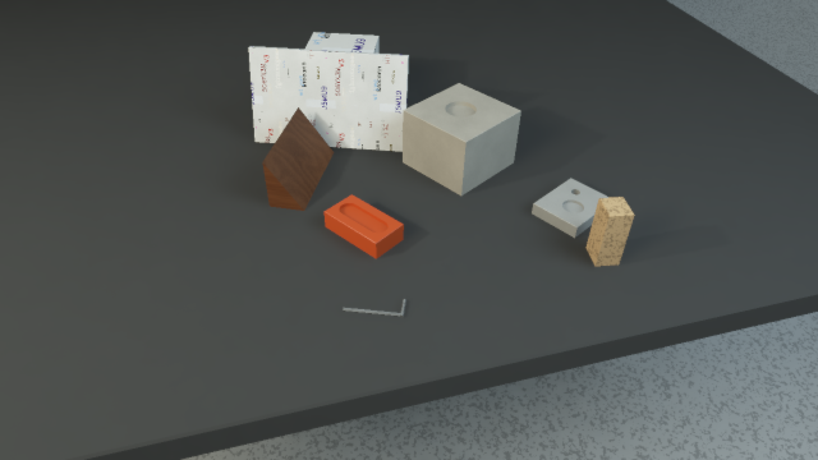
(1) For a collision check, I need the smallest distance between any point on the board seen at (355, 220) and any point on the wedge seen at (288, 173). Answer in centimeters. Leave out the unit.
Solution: 3.4
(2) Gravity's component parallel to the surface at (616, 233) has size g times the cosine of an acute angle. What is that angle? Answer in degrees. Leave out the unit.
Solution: 0
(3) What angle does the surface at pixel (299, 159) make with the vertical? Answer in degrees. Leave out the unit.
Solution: 34
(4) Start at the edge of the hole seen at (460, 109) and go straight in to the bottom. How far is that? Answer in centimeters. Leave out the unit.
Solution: 0.5
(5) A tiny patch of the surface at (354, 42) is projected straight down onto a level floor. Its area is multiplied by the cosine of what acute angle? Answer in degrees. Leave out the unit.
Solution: 0
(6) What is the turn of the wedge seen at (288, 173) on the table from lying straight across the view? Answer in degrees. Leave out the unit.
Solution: 80
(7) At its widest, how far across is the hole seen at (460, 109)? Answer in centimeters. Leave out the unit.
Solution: 3.3
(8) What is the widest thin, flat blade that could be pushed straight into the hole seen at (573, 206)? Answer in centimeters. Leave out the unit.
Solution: 2.1
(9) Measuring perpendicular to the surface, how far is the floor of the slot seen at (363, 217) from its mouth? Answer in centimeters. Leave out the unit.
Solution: 0.4
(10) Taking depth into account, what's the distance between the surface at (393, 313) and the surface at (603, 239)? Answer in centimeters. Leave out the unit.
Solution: 19.8
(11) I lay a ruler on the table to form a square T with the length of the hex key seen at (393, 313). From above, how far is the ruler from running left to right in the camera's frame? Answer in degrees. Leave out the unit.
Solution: 84
